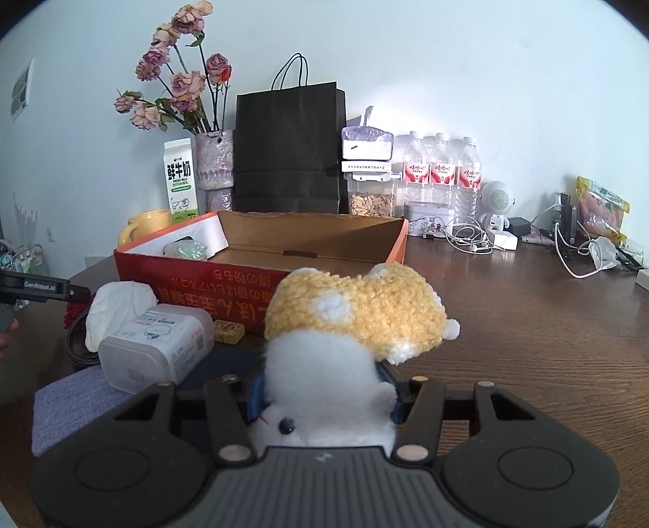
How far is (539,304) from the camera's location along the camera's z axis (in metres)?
0.324

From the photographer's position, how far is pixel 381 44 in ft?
1.759

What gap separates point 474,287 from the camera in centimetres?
37.4

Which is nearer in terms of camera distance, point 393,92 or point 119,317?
point 119,317

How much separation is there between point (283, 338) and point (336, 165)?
1.808 feet

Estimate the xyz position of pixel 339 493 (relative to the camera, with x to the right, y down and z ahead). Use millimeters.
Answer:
(3, 35, 45)

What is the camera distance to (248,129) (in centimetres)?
61.5

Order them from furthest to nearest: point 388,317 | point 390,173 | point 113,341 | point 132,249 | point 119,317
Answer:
point 390,173 > point 132,249 > point 119,317 > point 113,341 > point 388,317

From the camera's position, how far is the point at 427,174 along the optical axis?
2.027 feet

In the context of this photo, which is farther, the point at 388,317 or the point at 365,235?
the point at 365,235

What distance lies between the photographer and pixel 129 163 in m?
0.847

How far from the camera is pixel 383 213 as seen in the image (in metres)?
0.613

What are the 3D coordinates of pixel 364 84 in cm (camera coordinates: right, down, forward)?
(9.5, -50.1, 59.6)

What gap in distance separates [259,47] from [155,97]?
402 millimetres

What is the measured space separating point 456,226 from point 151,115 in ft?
2.447

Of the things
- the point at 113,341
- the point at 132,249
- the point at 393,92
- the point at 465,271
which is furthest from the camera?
the point at 393,92

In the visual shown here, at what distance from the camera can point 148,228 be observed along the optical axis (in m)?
0.492

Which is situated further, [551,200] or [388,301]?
[551,200]

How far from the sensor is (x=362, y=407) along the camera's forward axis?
9.8 centimetres

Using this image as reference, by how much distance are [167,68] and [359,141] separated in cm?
69.0

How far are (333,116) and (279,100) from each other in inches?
5.49

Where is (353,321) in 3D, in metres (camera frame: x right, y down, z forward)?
(0.012, 0.012, 0.130)

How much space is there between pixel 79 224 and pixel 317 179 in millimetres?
1202
